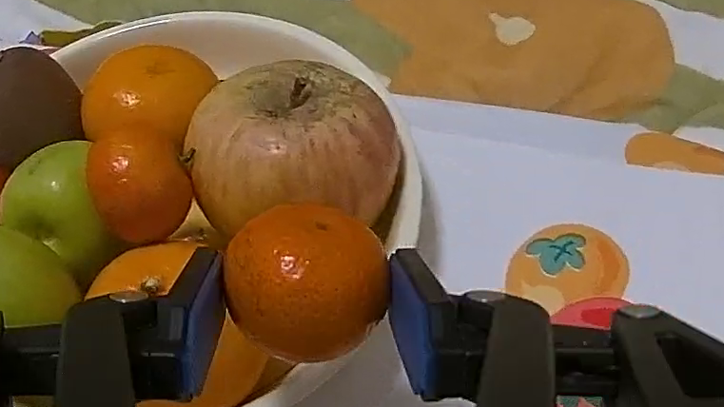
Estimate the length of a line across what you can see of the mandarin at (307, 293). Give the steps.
Actual span: about 3.2 cm
Endpoints: (302, 204), (311, 361)
Span in the image = sqrt((311 - 302)^2 + (361 - 204)^2) = 157 px
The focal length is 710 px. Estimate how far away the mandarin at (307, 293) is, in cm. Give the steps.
Depth = focal length * actual span / span in the image = 710 * 3.2 / 157 = 14.5 cm
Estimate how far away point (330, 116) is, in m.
0.225
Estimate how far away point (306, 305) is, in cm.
13.0
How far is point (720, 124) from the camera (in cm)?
48.3
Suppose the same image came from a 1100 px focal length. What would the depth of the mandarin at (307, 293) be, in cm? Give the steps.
Depth = focal length * actual span / span in the image = 1100 * 3.2 / 157 = 22.4 cm
